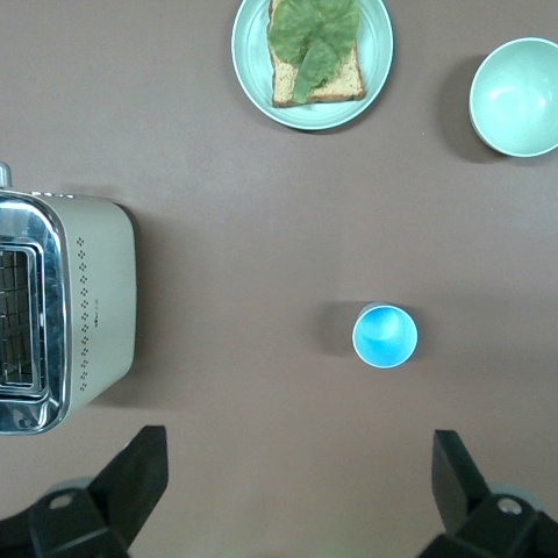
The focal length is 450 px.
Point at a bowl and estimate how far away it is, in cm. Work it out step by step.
Pixel: (528, 84)
Edges: (527, 37), (527, 156)
Span in the image = 156 - 37 = 119 px
Actual span ≈ 13.7 cm
Distance = focal length · actual span / span in the image = 450 · 13.7 / 119 = 51.8 cm
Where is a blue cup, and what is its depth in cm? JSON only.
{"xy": [386, 334], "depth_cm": 60.5}
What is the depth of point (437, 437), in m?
0.143
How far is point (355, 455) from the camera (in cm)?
65.1
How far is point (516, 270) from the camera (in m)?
0.611
